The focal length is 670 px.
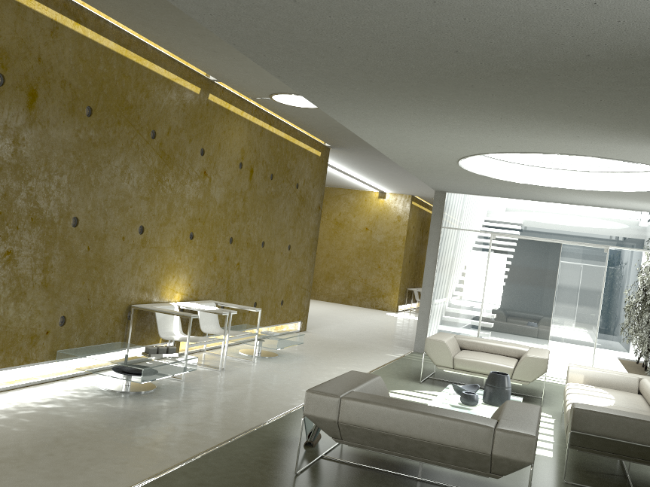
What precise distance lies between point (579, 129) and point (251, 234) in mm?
5226

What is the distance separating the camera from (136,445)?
4.59 meters

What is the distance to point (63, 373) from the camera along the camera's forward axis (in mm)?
6210

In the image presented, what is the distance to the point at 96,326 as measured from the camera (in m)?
6.51

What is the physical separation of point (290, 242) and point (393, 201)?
8.32 meters

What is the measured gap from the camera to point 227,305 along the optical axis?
840 cm

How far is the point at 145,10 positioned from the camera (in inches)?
226

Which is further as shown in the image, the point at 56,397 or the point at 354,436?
the point at 56,397

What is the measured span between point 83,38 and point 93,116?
26.3 inches

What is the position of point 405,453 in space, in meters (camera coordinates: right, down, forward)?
(0.52, 1.36, 4.27)

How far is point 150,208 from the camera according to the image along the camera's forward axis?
712 cm

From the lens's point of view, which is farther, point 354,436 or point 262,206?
point 262,206

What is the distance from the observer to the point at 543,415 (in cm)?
721

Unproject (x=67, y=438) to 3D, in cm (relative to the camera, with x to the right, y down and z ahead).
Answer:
(-175, 132, 455)

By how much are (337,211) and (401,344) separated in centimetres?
794

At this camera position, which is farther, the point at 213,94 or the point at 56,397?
the point at 213,94

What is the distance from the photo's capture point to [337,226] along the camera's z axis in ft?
62.9

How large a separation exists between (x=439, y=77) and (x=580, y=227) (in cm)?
680

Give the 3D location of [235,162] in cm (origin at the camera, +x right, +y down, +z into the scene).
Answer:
(-116, -106, 875)

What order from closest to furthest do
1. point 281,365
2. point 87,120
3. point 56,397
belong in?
point 56,397 → point 87,120 → point 281,365

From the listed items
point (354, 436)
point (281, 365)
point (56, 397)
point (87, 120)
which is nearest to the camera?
point (354, 436)

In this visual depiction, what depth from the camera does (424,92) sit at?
478 cm

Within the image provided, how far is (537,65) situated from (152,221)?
461 centimetres
